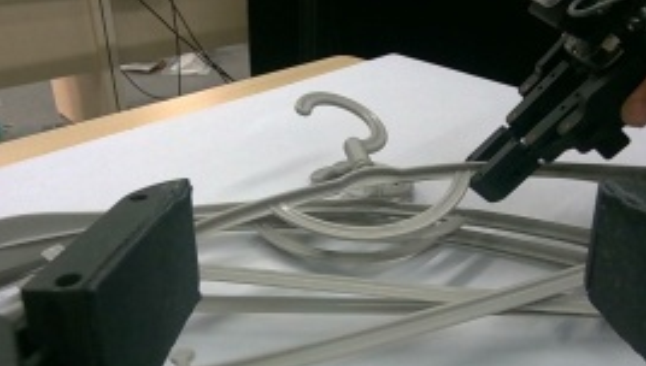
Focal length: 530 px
What is the depth value of the spot at 478,345?
Options: 143 millimetres | 75 millimetres | 271 millimetres
271 millimetres
What is the depth value of the spot at 263,51?
Options: 1563 millimetres | 5354 millimetres | 2892 millimetres
1563 millimetres
What is the depth value of the spot at 526,201?
Options: 396 millimetres | 820 millimetres
396 millimetres
What is the depth value of the spot at 543,75?
Options: 315 millimetres | 492 millimetres
315 millimetres
What is the depth value of the spot at 51,126?
Options: 1923 millimetres | 1200 millimetres
1923 millimetres
